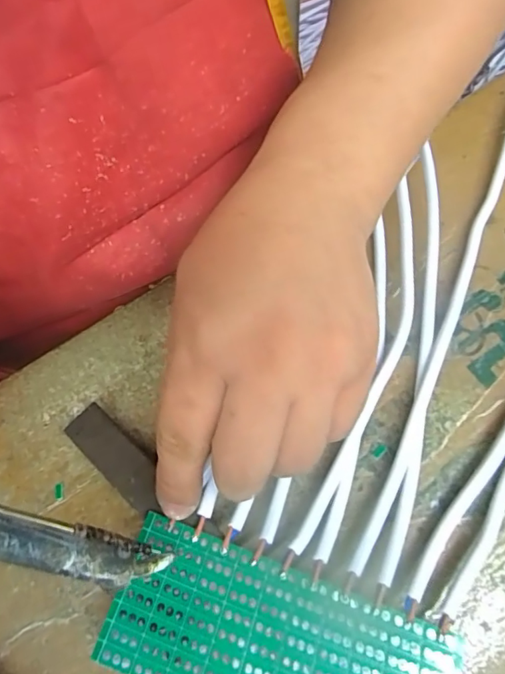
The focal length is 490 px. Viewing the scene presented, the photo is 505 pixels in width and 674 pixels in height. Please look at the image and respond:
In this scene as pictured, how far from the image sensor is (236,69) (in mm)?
222

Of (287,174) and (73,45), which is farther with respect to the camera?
(287,174)

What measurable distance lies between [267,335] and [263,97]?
5.78 inches

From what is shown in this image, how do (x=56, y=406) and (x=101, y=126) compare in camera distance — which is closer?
(x=101, y=126)

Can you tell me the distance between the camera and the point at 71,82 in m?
0.17

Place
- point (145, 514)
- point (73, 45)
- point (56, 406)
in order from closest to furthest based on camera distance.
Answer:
1. point (73, 45)
2. point (145, 514)
3. point (56, 406)

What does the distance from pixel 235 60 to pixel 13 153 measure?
4.18 inches

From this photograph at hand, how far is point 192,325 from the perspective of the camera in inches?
6.58

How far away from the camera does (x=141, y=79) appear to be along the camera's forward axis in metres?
0.19

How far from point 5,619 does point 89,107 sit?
21.9 centimetres

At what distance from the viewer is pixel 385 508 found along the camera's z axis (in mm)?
226

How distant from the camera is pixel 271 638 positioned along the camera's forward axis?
0.655ft

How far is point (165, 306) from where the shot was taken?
0.895 feet

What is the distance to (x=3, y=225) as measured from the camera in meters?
0.21

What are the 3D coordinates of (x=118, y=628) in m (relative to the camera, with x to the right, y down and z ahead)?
(-0.053, 0.113, 0.194)

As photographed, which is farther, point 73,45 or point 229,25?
point 229,25

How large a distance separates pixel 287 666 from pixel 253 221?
170 millimetres

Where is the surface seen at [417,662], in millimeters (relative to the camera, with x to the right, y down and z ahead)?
(63, 126, 204)

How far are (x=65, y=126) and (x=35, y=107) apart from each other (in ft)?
0.04

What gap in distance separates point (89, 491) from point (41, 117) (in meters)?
0.17

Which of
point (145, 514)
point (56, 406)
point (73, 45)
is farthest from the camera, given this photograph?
point (56, 406)

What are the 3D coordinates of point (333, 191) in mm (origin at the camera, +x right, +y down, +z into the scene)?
(31, -58, 197)

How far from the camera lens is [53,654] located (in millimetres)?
211
